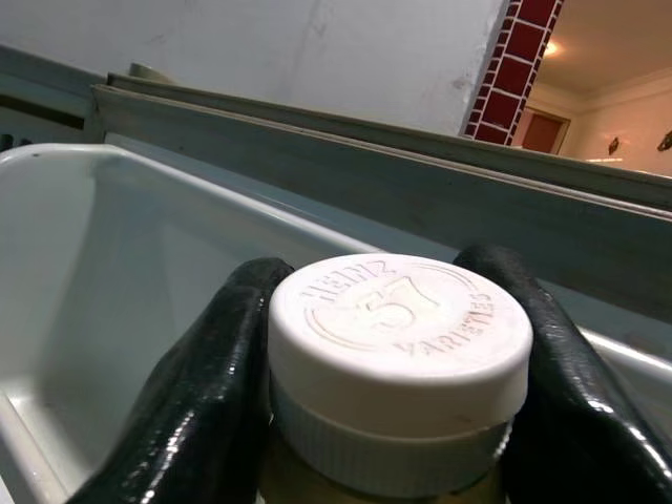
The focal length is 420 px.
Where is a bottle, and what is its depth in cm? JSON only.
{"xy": [400, 352], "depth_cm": 5.6}
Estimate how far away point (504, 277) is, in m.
0.081
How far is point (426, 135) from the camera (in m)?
0.186
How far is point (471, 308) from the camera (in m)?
0.065
